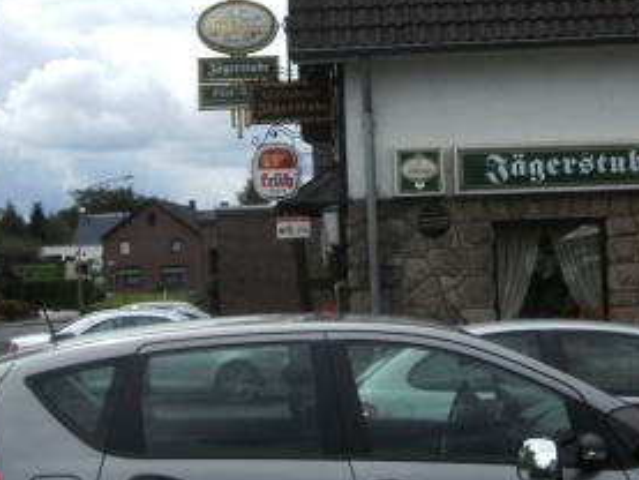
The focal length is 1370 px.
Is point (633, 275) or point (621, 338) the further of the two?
point (633, 275)

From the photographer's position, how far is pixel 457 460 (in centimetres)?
525

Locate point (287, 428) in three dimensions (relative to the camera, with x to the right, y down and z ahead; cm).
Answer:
(-12, 72, 526)

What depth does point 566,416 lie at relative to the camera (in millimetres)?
5400

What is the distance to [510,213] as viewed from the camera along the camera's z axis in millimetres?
14701

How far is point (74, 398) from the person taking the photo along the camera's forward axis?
17.3ft

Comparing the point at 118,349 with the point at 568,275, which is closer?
the point at 118,349

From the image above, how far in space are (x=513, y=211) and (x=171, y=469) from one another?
9991mm

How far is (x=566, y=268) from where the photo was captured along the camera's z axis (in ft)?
48.9

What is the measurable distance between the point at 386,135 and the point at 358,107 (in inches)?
17.2

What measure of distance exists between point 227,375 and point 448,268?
31.0ft

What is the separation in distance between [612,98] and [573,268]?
6.25 ft

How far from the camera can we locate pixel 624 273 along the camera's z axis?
577 inches

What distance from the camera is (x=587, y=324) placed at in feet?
29.7

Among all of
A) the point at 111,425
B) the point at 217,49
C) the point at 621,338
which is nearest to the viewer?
the point at 111,425

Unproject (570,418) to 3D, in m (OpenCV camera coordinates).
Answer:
(0.97, 0.69, 5.28)

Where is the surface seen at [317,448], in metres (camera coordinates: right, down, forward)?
(-0.01, 0.79, 5.22)

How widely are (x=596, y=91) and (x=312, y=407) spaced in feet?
33.7

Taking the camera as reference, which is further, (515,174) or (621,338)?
(515,174)

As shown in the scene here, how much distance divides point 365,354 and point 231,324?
0.57 meters

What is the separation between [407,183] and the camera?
1453 cm

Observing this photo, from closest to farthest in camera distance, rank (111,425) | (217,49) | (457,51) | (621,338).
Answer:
1. (111,425)
2. (621,338)
3. (457,51)
4. (217,49)

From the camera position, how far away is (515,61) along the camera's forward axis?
1473 centimetres
